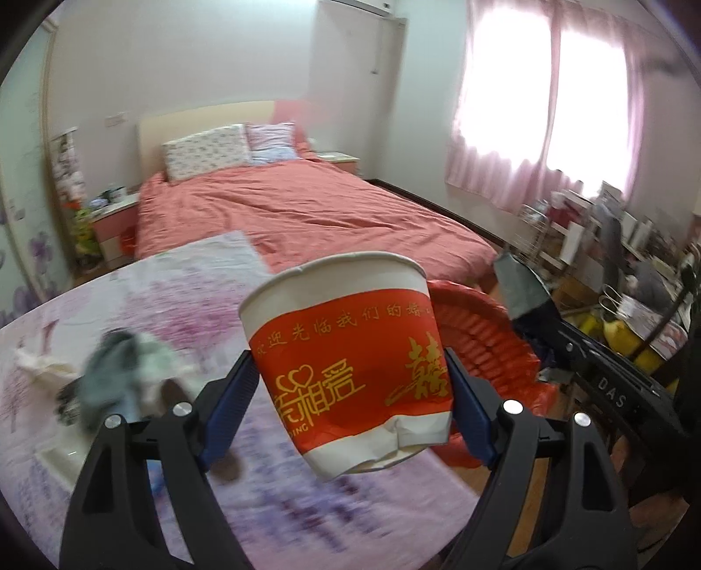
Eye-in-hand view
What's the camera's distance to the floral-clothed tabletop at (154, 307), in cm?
31.1 cm
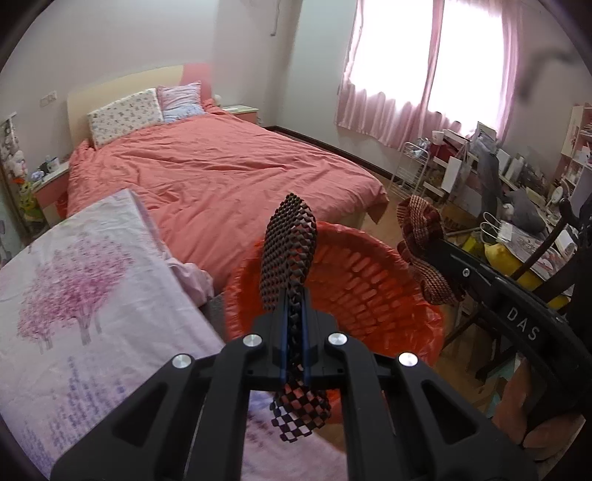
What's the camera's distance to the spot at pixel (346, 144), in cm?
246.6 cm
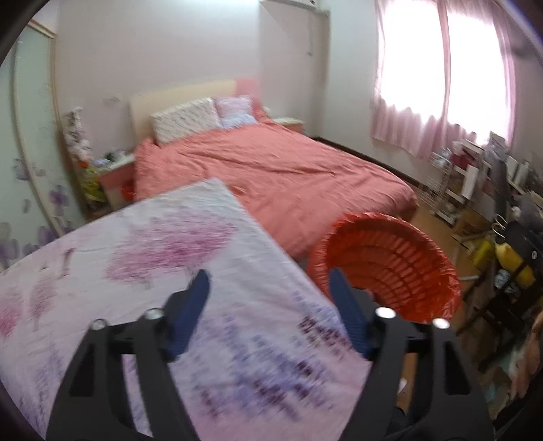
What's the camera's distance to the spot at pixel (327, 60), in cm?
230.5 cm
